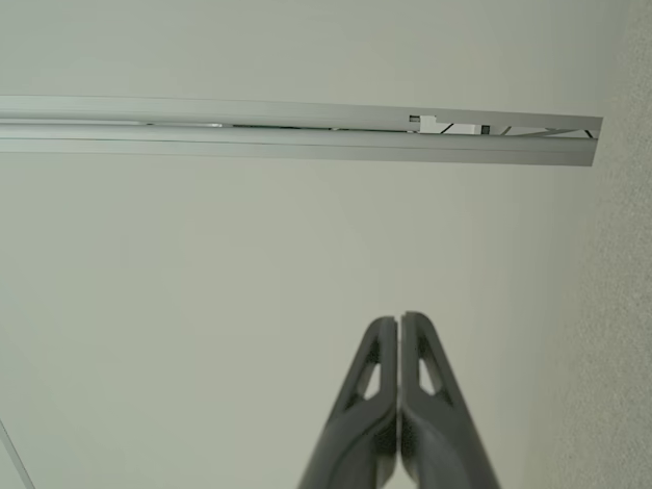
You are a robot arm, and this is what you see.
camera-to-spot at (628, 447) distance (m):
0.267
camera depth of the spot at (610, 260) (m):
0.321
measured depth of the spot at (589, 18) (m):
0.595
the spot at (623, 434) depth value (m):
0.274
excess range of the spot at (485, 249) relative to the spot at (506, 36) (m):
0.101
